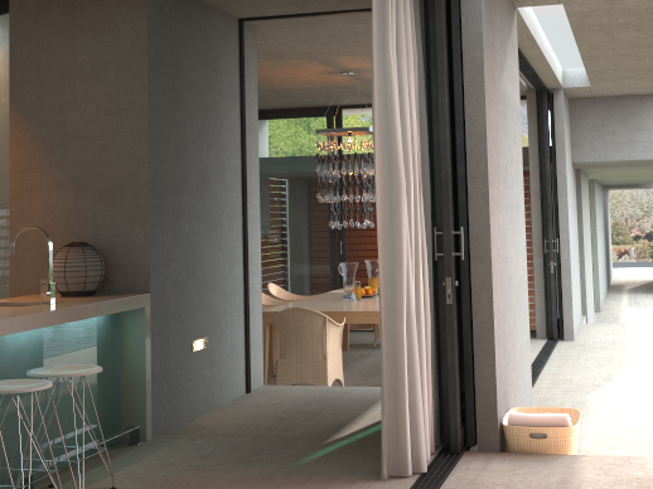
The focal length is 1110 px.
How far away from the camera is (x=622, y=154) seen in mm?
15656

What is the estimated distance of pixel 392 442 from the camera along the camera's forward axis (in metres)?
5.93

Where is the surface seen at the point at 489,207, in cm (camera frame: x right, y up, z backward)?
(96, 22, -654)

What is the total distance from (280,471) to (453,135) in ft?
7.26

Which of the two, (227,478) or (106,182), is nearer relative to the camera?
(227,478)

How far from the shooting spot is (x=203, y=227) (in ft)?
26.3

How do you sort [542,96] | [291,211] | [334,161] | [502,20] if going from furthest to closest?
[291,211] > [542,96] > [334,161] > [502,20]

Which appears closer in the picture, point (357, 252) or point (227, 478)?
point (227, 478)

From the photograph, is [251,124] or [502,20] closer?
[502,20]

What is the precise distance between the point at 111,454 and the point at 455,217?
8.08 feet

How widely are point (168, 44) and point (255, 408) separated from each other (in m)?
2.67

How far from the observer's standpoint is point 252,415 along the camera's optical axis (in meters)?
7.88

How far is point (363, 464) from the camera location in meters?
6.26

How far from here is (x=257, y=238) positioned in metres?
9.15

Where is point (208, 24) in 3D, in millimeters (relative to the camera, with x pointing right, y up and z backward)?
(-874, 1626, -8129)

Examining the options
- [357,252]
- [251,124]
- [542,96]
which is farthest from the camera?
[357,252]

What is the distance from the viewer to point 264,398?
857cm

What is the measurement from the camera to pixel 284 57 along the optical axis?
11.0 metres

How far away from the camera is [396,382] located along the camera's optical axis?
592 cm

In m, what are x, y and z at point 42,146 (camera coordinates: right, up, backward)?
(-1.87, 0.64, -7.30)

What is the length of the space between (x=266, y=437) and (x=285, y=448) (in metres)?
0.35

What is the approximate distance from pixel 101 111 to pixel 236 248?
6.21 ft

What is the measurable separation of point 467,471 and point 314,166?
10377 mm
